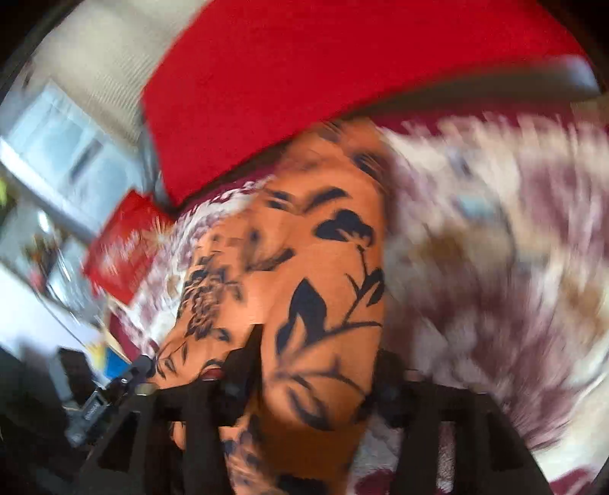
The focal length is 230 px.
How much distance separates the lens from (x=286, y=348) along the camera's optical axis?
0.08 meters

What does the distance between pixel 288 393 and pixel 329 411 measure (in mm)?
16

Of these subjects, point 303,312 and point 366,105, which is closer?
point 303,312

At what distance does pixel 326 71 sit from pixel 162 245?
0.61m

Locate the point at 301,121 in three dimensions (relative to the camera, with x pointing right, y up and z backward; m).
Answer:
(-0.014, 0.306, -0.429)

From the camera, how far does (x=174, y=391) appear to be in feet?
0.21

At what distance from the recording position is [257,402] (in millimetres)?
78

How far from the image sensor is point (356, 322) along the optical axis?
85 mm

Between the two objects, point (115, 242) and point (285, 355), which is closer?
point (285, 355)

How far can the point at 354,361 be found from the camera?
79 mm

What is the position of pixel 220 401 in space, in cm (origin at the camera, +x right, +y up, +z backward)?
(-3.0, -4.7, -6.7)

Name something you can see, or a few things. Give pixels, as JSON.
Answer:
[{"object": "cushion", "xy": [304, 76]}, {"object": "garment", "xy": [304, 266]}]

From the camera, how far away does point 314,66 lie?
34.4cm

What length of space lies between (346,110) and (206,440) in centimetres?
48.9

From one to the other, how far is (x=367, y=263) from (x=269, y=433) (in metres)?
0.08

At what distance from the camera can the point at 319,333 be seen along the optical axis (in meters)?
0.08

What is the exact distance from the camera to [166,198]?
0.70 m

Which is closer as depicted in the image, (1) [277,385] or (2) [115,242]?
(1) [277,385]
